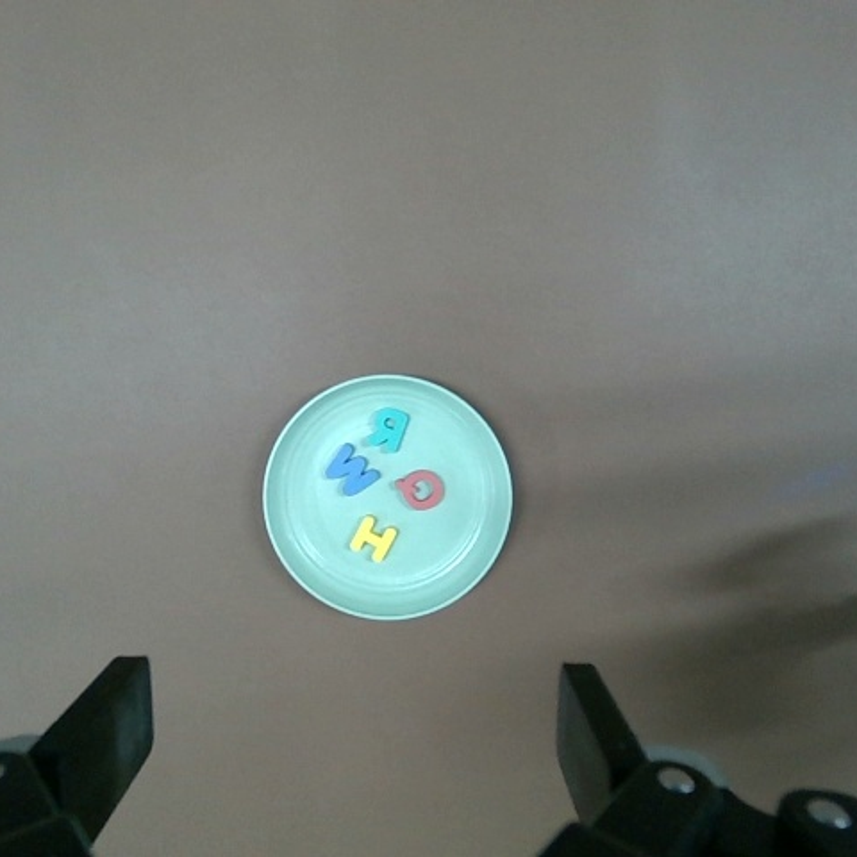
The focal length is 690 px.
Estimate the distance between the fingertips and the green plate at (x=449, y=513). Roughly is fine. 415 mm
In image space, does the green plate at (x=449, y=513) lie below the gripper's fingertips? no
